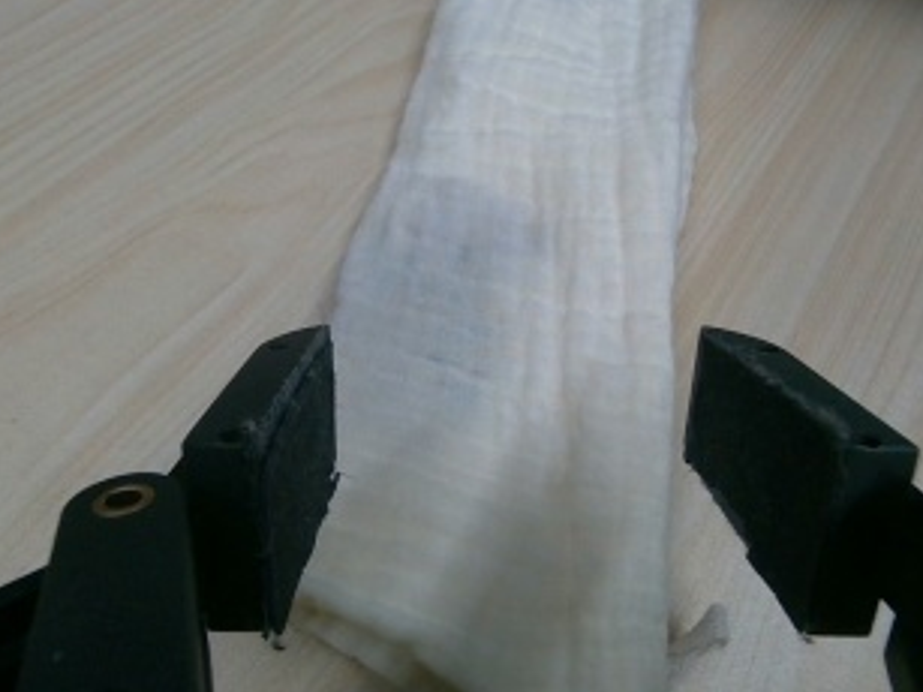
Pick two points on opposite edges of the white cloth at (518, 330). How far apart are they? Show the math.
Actual size ~ 8.5 cm
Opposite edges: (335, 321), (668, 338)
Size in pixels = sqrt((668 - 335)**2 + (338 - 321)**2) = 333 px
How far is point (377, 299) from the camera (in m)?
0.167
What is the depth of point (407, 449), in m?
0.148
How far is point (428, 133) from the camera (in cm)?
19.7
